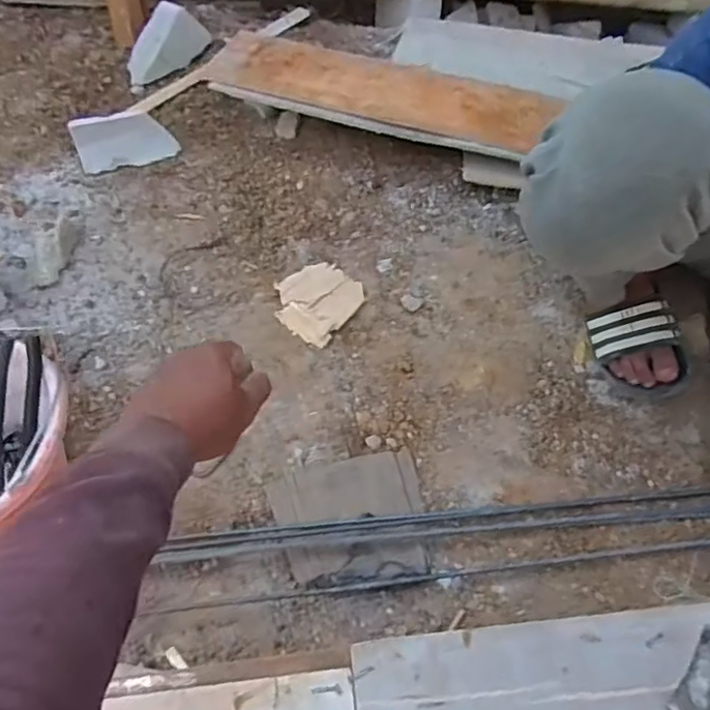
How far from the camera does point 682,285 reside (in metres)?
0.947

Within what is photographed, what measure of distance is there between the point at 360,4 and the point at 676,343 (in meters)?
1.201

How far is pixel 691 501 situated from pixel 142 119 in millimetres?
1027

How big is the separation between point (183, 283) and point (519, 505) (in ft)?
1.940

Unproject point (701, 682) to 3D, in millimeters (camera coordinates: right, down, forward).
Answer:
(298, 282, 537)

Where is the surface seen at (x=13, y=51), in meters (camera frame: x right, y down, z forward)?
(-0.717, -0.639, 1.313)

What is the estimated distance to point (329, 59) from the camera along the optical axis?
116.6cm

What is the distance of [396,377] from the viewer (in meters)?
0.893

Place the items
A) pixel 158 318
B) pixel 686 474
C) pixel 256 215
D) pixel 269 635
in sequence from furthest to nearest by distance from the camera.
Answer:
pixel 256 215, pixel 158 318, pixel 686 474, pixel 269 635

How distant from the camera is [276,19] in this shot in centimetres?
142.9

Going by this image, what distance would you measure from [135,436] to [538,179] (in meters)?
0.394

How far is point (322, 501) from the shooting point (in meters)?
0.759

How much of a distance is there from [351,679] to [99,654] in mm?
362

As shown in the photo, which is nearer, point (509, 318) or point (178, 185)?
point (509, 318)

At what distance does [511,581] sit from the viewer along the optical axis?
711mm

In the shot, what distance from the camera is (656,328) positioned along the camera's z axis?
2.783 feet

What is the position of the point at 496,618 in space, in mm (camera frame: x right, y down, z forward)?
(159, 296, 701)

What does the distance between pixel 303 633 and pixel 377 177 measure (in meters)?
0.744

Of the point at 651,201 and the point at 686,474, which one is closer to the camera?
the point at 651,201

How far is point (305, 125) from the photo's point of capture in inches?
45.79

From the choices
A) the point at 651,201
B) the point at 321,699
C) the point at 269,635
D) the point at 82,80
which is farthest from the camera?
the point at 82,80

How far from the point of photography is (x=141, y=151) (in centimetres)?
109.3

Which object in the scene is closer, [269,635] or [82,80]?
[269,635]
